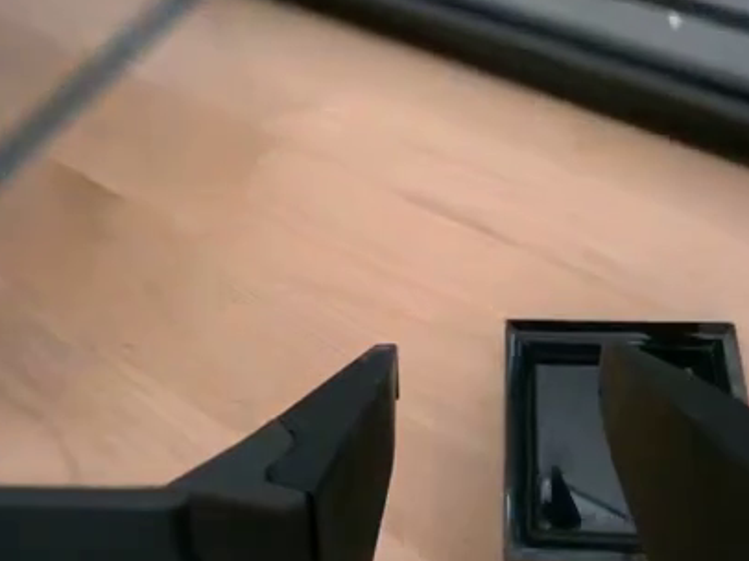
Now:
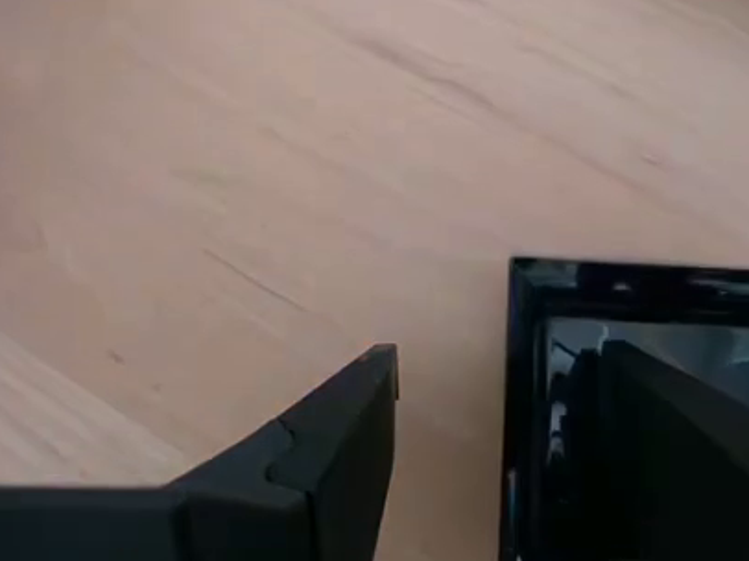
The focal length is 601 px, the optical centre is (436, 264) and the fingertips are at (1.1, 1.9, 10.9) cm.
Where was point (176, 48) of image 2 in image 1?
[290, 206]
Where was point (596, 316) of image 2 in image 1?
[569, 363]
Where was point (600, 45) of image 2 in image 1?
[564, 192]
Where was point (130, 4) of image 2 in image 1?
[261, 181]
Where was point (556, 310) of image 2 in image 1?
[541, 360]
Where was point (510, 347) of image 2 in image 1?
[508, 383]
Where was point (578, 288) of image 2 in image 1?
[554, 343]
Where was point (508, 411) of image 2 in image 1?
[508, 430]
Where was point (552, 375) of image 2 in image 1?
[539, 407]
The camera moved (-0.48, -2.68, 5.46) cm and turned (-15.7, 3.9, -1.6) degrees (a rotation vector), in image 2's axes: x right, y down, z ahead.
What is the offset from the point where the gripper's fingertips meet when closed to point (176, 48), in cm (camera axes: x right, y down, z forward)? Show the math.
In image 1: (290, 206)
Lens distortion: small
Without the rotation = (290, 206) rotated by (15.7, -3.9, 1.6) degrees = (238, 22)
Parallax in x = 238 - 176 = 62 px
Pixels from centre = 238 - 436 = -198 px
Depth = (focal length * move right - pixels from centre * move ahead) / parallax = (601 * (-0.48) - (-198) * 5.46) / 62 = (-288.48 - (-1081.08)) / 62 = 792.6 / 62 = 12.8 cm
Right of the camera = (x - centre x) * depth / focal length = (176 - 436) * 12.8 / 601 = -5.5 cm
Down from the camera = (y - centre y) * depth / focal length = (48 - 264) * 12.8 / 601 = -4.6 cm
From the fingertips = (right, down, depth) - fingertips = (-5.5, -4.6, 12.8) - (1.1, 1.9, 10.9) = (-6.6, -6.5, 1.9) cm
If I closed now, would that point be between the fingertips? no
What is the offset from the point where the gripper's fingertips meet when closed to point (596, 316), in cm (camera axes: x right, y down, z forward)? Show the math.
In image 1: (569, 363)
Lens distortion: small
Without the rotation = (569, 363) rotated by (15.7, -3.9, 1.6) degrees = (525, 200)
Parallax in y = 200 - 316 = -116 px
Pixels from centre = 200 - 264 = -64 px
Depth = (focal length * move down - pixels from centre * move ahead) / parallax = (601 * (-2.68) - (-64) * 5.46) / (-116) = (-1610.68 - (-349.44)) / (-116) = -1261.24 / (-116) = 10.9 cm
Right of the camera = (x - centre x) * depth / focal length = (596 - 436) * 10.9 / 601 = 2.9 cm
Down from the camera = (y - centre y) * depth / focal length = (316 - 264) * 10.9 / 601 = 0.9 cm
From the fingertips = (right, down, depth) - fingertips = (2.9, 0.9, 10.9) - (1.1, 1.9, 10.9) = (1.8, -1.0, 0.0) cm
If I closed now, would that point be between the fingertips? yes
